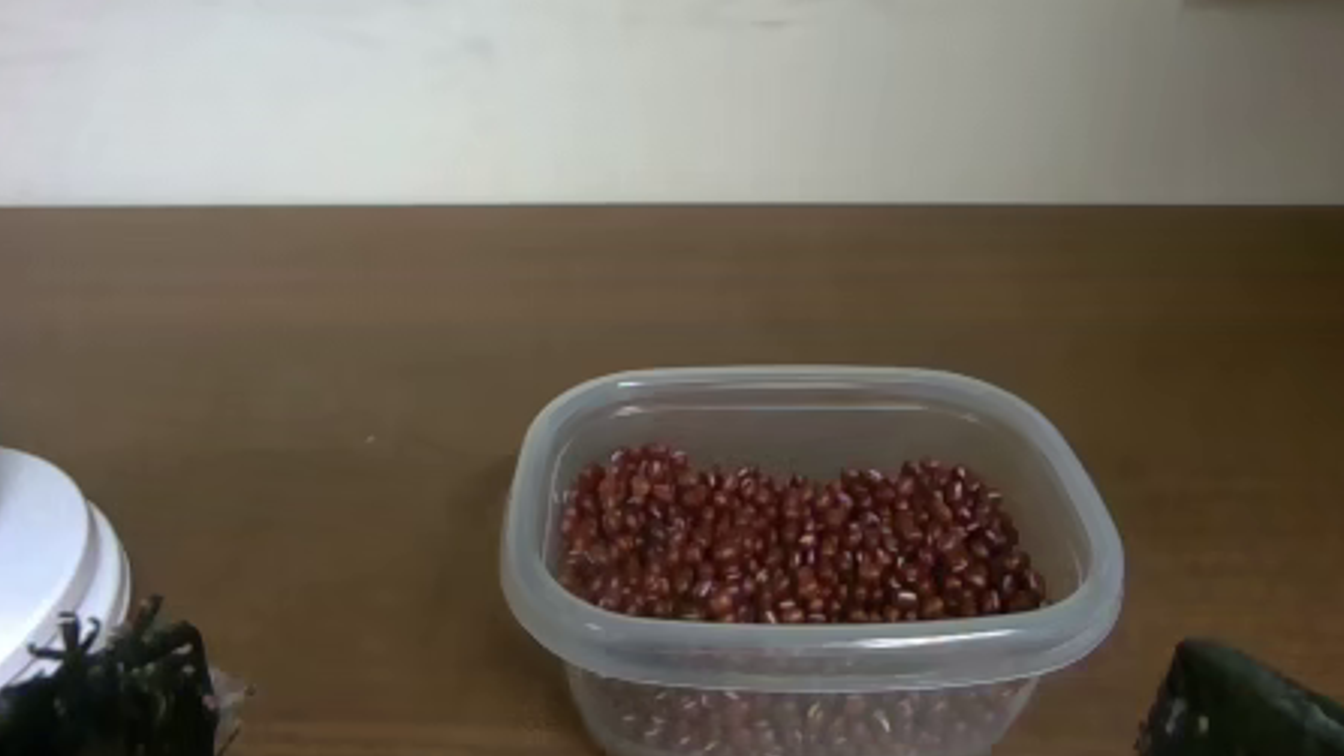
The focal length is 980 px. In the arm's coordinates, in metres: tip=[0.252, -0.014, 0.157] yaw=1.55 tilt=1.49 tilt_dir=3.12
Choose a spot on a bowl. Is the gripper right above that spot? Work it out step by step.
Bowl: at (751, 700)
Where the gripper would land: below the picture
Error right in the picture ≈ 0.015 m
Error up in the picture ≈ 0.102 m
Picture right, in the arm's axes = (cos(yaw), sin(yaw)) = (cos(1.55), sin(1.55)) = (0.021, 1.000)
Picture up, in the arm's axes = (-sin(yaw), cos(yaw)) = (-1.000, 0.021)
Move = error right × picture right + error up × picture up = 0.015 × (0.021, 1.000) + 0.102 × (-1.000, 0.021) = (-0.102, 0.017) m
Goal = tip + move = (0.252, -0.014) + (-0.102, 0.017) = (0.150, 0.003) m
Distance to move = √((-0.102)² + 0.017²) = 0.103 m
Lined up (within 0.02 m)? 0.103 ≥ 0.02, so no
